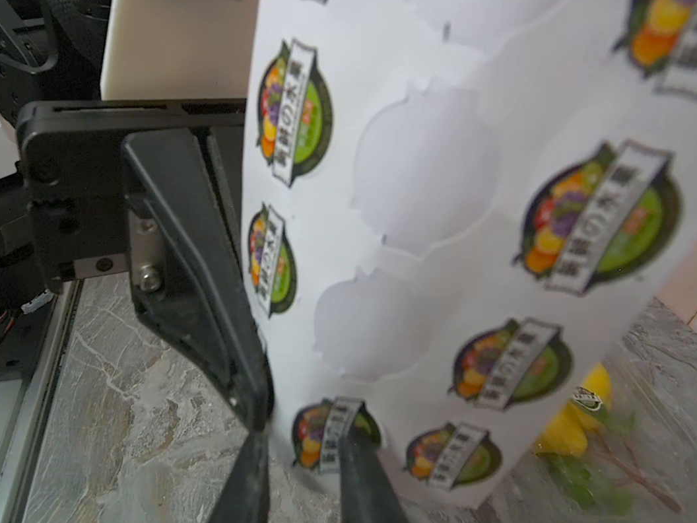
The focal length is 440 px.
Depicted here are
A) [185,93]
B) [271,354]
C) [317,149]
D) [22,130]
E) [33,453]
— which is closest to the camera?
[317,149]

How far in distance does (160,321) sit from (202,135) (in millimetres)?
57

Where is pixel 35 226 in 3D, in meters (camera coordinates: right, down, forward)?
(-0.099, -0.010, 0.131)

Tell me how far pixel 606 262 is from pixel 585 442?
1.311 feet

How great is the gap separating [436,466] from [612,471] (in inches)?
16.35

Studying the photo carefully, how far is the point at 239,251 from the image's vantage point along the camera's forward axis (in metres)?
0.112

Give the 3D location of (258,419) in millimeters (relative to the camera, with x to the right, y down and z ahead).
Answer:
(-21, 32, 102)

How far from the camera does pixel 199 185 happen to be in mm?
118

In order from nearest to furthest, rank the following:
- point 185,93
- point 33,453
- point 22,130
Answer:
point 22,130, point 185,93, point 33,453

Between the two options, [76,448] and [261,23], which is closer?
[261,23]

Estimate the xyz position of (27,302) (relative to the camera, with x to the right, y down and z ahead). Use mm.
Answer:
(-330, 38, 433)

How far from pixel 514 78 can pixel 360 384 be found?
56 millimetres

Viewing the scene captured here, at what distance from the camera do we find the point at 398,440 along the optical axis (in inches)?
3.57

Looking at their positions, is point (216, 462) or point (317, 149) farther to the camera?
point (216, 462)

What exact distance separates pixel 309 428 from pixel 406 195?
0.054 meters

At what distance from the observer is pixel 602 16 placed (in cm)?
4.8

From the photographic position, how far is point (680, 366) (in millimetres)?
538

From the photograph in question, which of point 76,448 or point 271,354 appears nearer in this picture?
point 271,354

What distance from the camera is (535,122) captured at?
0.182ft

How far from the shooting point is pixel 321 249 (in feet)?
0.253

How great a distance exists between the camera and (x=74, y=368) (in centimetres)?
41.8

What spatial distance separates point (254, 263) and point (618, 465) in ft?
1.491

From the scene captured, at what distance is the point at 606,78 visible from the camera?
0.051 m
